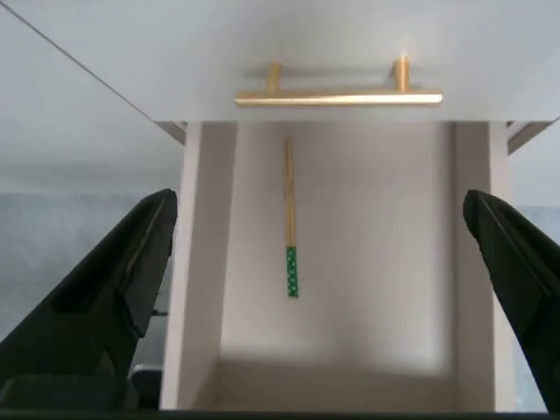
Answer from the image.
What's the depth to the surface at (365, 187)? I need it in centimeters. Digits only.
55

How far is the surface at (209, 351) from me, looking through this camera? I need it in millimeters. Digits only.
506

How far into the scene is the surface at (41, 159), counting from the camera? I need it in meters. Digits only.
0.50

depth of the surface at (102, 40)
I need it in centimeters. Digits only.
22

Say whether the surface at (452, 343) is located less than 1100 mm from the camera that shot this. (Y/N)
Y

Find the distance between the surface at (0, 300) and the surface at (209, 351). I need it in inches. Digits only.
35

